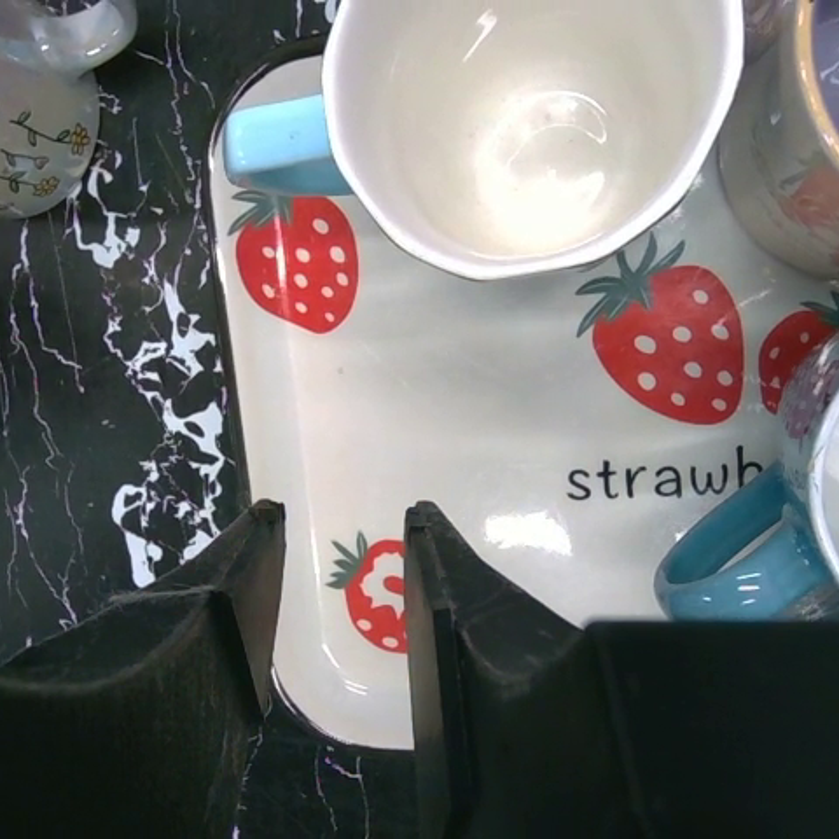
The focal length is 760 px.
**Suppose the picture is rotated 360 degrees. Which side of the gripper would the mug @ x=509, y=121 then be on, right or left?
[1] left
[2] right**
2

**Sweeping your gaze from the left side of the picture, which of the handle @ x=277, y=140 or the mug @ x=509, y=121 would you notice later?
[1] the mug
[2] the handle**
1

